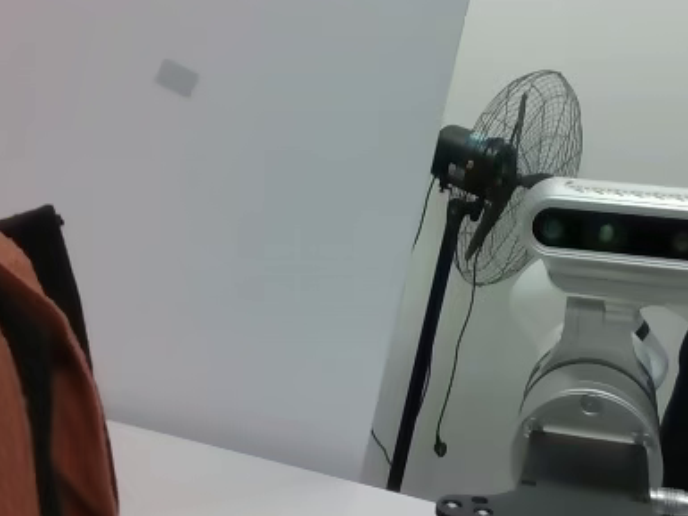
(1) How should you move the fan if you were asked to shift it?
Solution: I should make sure it's switched off and unplugged, then hold it by the pole and keep clear of the blades and the loose cord.
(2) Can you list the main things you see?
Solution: I can see a black fan on a stand, a silver and white device with dark lenses, reddish-brown and black fabric, a white surface and pale walls or panels.
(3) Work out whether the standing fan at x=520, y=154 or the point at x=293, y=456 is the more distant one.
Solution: The standing fan at x=520, y=154.
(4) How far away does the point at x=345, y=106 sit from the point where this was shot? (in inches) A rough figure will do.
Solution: About 32 in.
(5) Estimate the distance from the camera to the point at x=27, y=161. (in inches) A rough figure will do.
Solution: About 32 in.
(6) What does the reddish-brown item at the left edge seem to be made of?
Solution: It seems to be made of fabric.
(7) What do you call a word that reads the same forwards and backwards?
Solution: It's called a palindrome, and 'level' is one example.
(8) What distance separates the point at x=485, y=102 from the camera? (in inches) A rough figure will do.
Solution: About 88 in.
